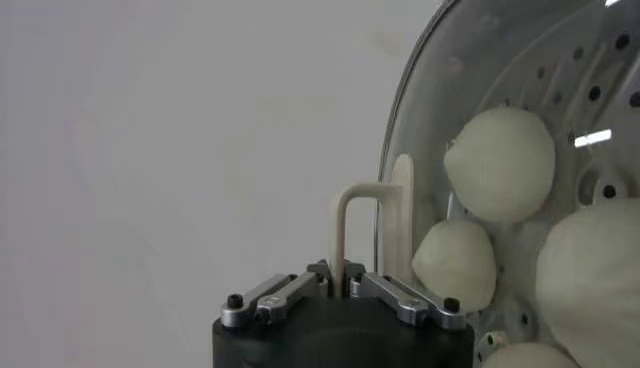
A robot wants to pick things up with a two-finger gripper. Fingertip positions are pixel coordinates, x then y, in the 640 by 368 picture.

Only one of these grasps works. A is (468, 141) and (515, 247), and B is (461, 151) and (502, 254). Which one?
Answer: A

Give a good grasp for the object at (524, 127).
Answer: [[490, 103], [525, 229]]

